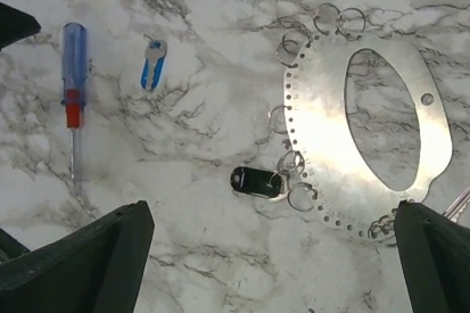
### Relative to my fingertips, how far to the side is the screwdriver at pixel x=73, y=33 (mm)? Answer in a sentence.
Seen from the wrist camera, the screwdriver at pixel x=73, y=33 is offset from the fingertips by 228 mm left.

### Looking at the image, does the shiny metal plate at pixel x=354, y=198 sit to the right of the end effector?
Yes

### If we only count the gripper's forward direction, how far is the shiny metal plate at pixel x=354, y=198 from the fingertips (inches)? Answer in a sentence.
The gripper's remaining advance to be level with the shiny metal plate at pixel x=354, y=198 is 4.3 in.

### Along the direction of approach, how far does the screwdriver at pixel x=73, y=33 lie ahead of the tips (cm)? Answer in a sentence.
Along where the gripper points, the separation between its tips and the screwdriver at pixel x=73, y=33 is 33.6 cm.

